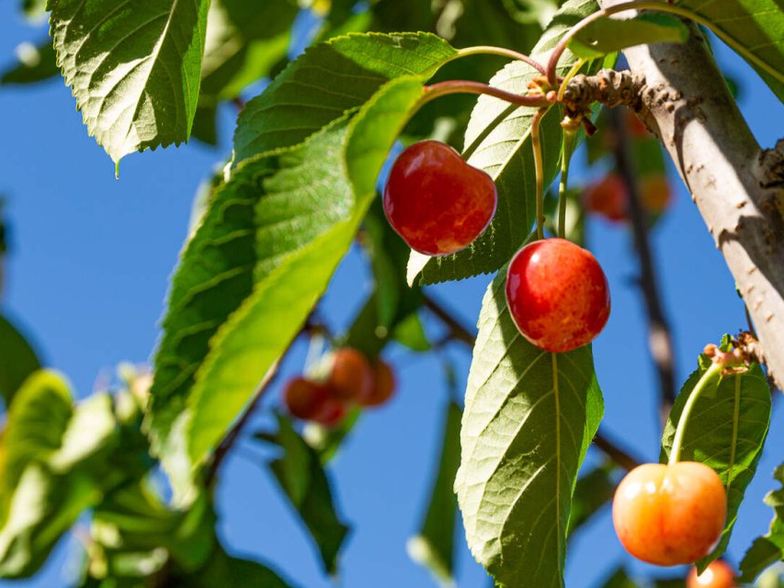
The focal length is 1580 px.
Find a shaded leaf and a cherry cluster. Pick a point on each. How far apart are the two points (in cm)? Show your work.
Shaded leaf: pixel (523, 457), depth ≈ 33.5 cm
Cherry cluster: pixel (465, 214), depth ≈ 30.8 cm
Gap in the image plane ≈ 5.2 cm
Depth gap = 33.5 - 30.8 = 2.7 cm
Straight-line distance = sqrt(gap in the image plane^2 + depth gap^2) = sqrt(5.2^2 + 2.7^2) = 5.9 cm
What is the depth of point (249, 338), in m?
0.234
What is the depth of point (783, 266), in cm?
26.1
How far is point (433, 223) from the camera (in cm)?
30.6
